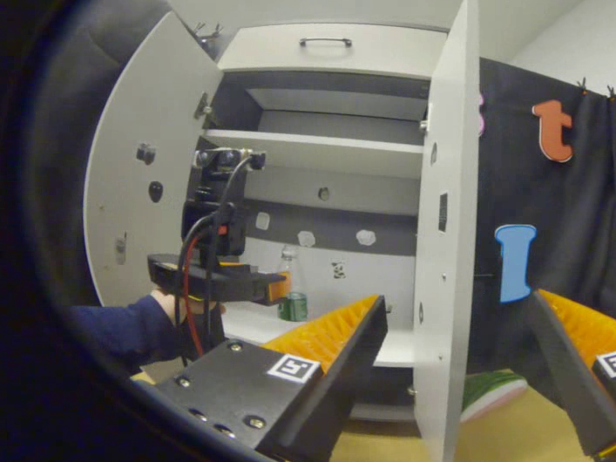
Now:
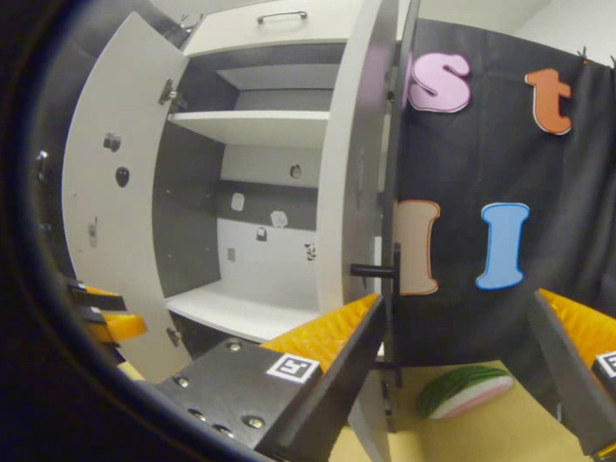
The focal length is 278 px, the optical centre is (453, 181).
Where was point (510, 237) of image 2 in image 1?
[519, 255]
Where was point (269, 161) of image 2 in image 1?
[296, 183]
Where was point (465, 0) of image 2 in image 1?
hidden
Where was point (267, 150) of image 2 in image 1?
[293, 171]
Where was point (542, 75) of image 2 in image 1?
[547, 106]
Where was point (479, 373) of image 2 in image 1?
[498, 378]
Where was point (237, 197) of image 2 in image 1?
[262, 216]
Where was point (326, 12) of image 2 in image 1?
[368, 43]
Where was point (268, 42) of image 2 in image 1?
[312, 67]
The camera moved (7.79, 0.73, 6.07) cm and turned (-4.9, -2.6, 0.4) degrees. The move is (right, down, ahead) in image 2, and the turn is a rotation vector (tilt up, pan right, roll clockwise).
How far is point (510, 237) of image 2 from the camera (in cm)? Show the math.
Same point in image 1: (519, 255)
Lens distortion: too large to triangulate
Depth ≈ 69.8 cm
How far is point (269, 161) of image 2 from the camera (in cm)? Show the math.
Same point in image 1: (296, 183)
Lens distortion: too large to triangulate
Depth ≈ 54.0 cm
